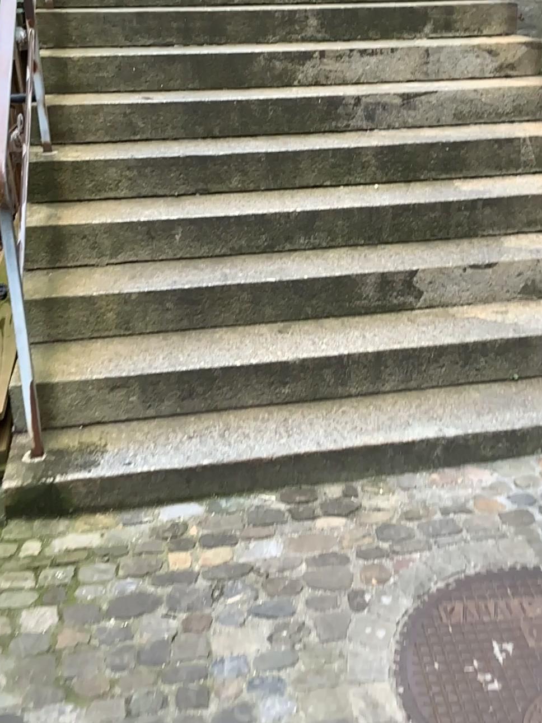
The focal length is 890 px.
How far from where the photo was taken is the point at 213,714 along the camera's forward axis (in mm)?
1958

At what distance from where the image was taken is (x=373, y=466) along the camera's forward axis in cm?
279

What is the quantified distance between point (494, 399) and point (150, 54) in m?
2.30

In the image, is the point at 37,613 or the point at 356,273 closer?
the point at 37,613

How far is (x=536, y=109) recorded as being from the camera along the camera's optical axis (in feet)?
13.1

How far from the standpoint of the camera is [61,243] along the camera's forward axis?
10.8 ft

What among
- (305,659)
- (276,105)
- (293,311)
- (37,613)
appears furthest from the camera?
(276,105)

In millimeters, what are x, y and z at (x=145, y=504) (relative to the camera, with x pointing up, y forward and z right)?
(-412, 2649, -360)

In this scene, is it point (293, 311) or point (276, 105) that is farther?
point (276, 105)

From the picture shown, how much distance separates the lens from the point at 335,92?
395 centimetres

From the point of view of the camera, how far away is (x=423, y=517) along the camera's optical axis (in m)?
2.58

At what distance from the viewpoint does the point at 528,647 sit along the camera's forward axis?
6.88ft

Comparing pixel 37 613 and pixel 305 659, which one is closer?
pixel 305 659

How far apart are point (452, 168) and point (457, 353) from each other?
98cm

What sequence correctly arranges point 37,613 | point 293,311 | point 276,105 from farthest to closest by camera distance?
1. point 276,105
2. point 293,311
3. point 37,613

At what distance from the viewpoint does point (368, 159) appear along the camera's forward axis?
369 cm

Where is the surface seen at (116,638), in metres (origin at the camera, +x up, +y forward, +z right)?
(-0.65, 2.18, -0.36)

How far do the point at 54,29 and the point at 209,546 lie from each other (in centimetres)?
272

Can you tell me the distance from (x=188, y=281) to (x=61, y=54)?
1457 mm

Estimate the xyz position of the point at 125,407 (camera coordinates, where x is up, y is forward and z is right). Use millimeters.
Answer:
(-144, 2870, -460)

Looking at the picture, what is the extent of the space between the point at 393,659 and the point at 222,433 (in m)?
0.97

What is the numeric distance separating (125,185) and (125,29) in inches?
42.6

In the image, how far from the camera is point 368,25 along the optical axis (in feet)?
14.4
